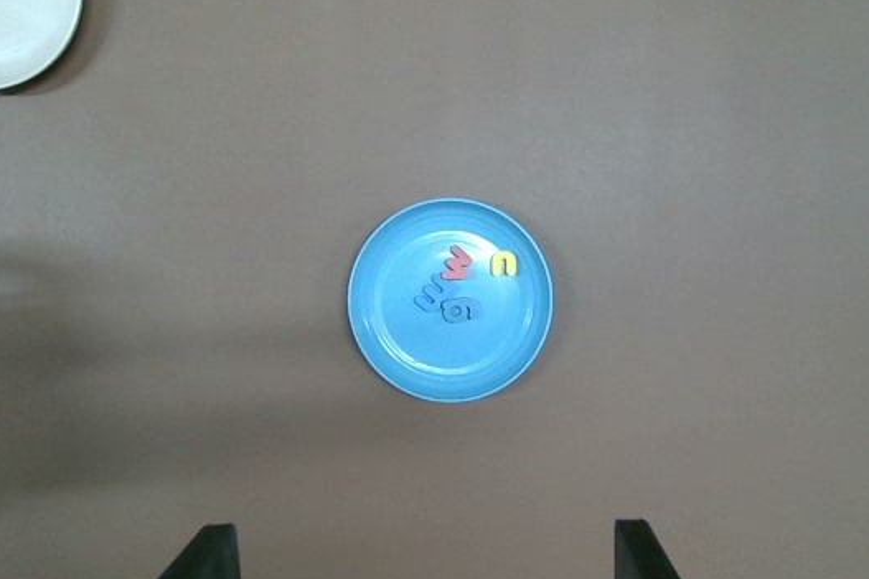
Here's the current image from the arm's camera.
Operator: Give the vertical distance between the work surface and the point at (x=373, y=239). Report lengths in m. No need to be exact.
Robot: 0.02 meters
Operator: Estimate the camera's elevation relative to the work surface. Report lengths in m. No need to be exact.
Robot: 0.64 meters
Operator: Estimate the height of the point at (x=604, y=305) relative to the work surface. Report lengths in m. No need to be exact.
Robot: 0.00 meters
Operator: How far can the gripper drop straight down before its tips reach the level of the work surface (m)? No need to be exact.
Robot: 0.48 meters
